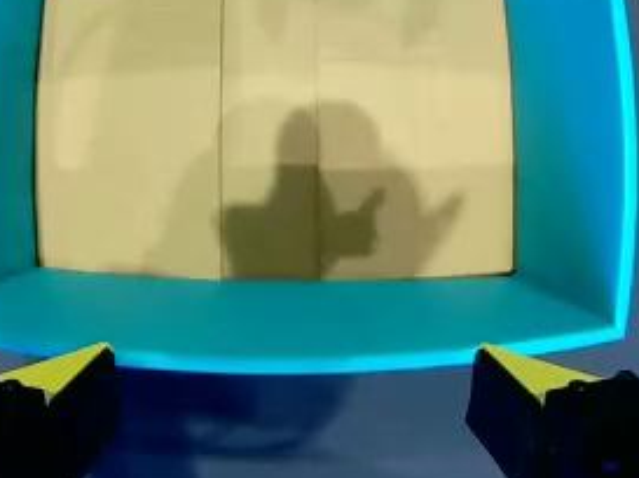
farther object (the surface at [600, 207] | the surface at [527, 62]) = The surface at [527, 62].
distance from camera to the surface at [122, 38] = 31.4 centimeters.
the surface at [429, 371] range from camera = 36.7 centimeters.
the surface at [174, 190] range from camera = 33.4 centimeters.
